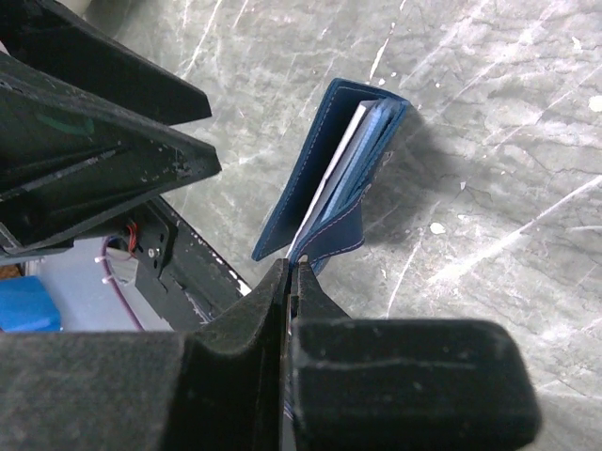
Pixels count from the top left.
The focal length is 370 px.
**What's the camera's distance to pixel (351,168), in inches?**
The depth is 6.5 in.

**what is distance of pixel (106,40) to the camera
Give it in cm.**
16.7 cm, roughly.

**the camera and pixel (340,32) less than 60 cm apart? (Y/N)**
Y

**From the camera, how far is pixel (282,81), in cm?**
27.7 cm.

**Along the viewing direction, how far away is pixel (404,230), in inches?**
9.0 in from the camera.

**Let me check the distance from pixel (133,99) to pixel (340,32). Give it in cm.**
approx 14.0 cm

